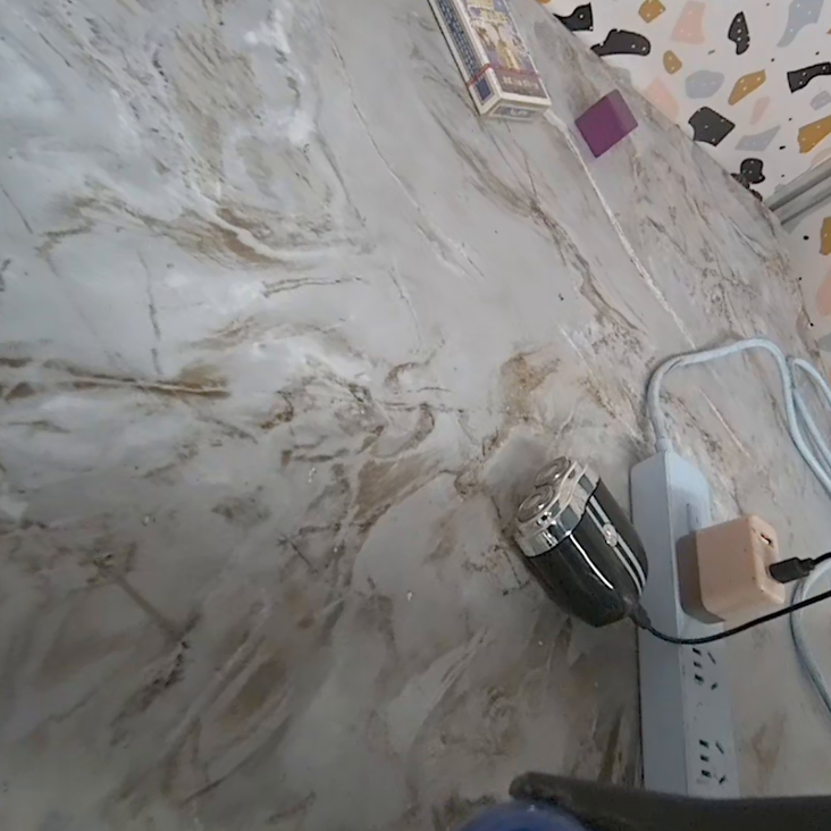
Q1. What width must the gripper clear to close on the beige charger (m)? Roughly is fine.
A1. 0.04 m

